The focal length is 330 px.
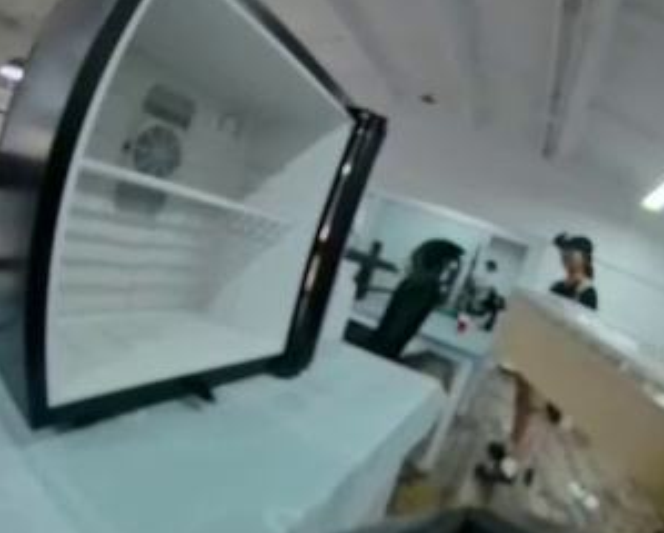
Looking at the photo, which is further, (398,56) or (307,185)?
(398,56)

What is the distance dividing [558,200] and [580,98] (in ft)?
5.465

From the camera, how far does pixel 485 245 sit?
4333 millimetres

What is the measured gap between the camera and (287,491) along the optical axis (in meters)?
0.304

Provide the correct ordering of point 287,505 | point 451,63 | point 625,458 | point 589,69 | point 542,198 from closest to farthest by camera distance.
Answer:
point 625,458 < point 287,505 < point 589,69 < point 451,63 < point 542,198

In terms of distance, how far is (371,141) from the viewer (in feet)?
1.856

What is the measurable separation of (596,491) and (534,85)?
3.853 m

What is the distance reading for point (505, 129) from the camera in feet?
13.755

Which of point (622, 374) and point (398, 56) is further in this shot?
point (398, 56)

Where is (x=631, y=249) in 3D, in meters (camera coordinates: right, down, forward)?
(3.887, -0.454, 3.349)

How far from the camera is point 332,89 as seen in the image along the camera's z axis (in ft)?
1.631

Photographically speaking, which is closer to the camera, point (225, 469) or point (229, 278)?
point (225, 469)

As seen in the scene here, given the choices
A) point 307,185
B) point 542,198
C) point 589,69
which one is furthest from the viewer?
point 542,198

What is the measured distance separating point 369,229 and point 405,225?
546 millimetres

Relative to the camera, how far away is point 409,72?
393.7 centimetres

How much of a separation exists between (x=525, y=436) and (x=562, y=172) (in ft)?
12.924

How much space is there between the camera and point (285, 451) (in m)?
0.373

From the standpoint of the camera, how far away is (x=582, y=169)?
378.0 cm

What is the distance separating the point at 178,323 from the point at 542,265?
174.98 inches

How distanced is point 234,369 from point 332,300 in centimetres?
20.2

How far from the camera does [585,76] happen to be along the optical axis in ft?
7.682

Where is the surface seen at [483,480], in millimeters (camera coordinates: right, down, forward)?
(762, 1172, 1449)

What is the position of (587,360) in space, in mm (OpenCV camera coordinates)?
(116, 40, 119)
